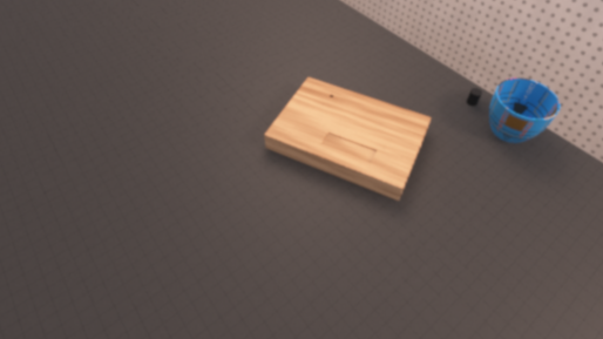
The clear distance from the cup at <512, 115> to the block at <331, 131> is 7.9 centimetres.
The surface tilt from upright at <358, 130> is 90 degrees.
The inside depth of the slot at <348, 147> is 0.3 centimetres.
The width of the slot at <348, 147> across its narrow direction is 2.2 centimetres.
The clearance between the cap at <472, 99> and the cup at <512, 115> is 2.2 centimetres.
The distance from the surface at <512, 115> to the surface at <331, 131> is 22.5 centimetres.
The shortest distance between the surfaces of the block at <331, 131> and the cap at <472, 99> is 8.7 centimetres.
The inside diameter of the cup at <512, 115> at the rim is 7.4 centimetres.
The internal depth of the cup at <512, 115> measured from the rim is 5.7 centimetres.
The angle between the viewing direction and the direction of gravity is 36 degrees.
